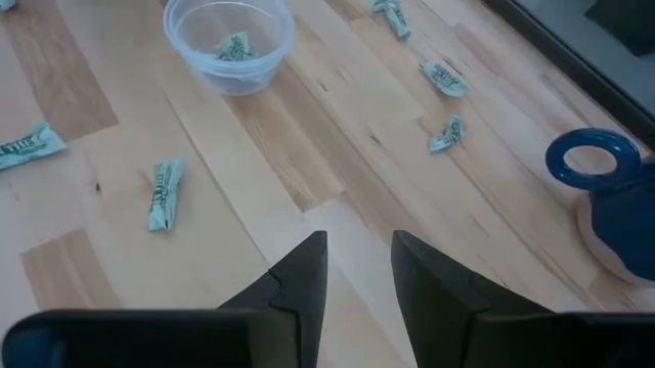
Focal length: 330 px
<question>What side-to-side motion aligns the claw with the cup seen at (227,41)? Roughly is fine.</question>
<answer>left: 104mm</answer>
<question>How deep is the cup seen at (227,41) relative to the fingertips, in the gripper's pointing direction? Roughly is fine.</question>
<answer>about 235mm</answer>
